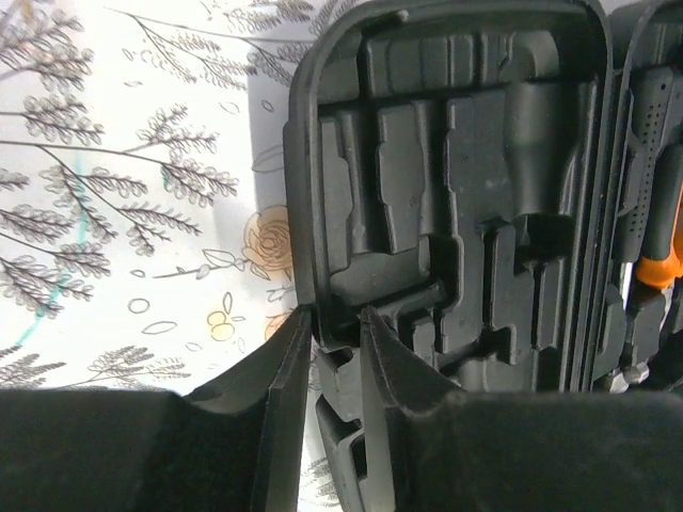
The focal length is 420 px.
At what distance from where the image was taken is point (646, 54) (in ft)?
0.684

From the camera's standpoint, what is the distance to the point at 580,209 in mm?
186

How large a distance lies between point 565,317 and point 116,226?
203 mm

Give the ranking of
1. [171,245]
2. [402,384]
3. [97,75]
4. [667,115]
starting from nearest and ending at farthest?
[402,384], [97,75], [171,245], [667,115]

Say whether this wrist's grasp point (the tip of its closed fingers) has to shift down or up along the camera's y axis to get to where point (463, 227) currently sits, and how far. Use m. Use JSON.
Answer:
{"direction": "up", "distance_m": 0.032}

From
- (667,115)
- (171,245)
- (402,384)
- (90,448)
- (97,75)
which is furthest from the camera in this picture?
(667,115)

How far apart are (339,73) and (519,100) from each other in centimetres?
8.4

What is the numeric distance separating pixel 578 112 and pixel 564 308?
0.094 meters

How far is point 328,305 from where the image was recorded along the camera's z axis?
13.9 centimetres

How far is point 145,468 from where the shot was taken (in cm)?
3.9

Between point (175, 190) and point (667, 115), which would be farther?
point (667, 115)

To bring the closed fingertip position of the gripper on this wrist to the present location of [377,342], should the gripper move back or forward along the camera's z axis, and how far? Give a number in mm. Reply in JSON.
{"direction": "back", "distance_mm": 40}

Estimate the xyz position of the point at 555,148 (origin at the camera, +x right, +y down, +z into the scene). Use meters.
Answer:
(0.093, -0.049, 0.180)

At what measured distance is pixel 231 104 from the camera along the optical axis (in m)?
0.138

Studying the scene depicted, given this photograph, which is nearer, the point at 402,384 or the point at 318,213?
the point at 402,384

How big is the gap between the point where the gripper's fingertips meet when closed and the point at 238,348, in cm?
4.4

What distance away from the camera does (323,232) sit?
0.132m

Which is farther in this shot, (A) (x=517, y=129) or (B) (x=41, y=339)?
(A) (x=517, y=129)

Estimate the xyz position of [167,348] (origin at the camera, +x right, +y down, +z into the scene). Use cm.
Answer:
(-6.5, 3.2, 15.2)

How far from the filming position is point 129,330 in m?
0.144

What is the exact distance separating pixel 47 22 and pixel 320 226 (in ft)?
0.303

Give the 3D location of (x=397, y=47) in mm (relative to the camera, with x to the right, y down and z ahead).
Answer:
(18, -72, 138)

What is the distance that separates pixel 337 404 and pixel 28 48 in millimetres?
143

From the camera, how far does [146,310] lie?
14.4cm

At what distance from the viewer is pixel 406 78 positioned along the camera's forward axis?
0.142m

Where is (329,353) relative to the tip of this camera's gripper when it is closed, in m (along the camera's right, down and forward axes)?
(-0.002, 0.014, 0.000)

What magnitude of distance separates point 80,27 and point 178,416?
12.2 cm
